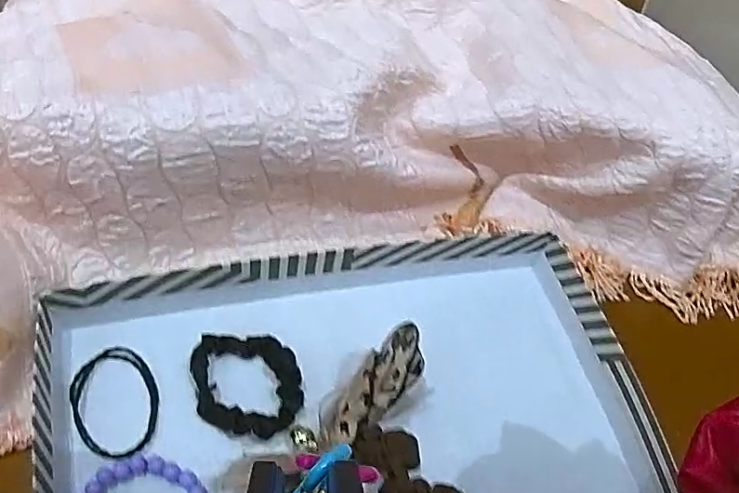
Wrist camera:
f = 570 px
1. I need the actual distance from the tray located at (x=527, y=410) to the black scrunchie located at (x=238, y=422), not the on-screen one. [cm] Number only.
17.1
2. Tell me how wide the black scrunchie located at (x=238, y=422) is. [cm] Number only.
5.7
3. Estimate depth: the black scrunchie located at (x=238, y=422). [cm] Number only.
28.7
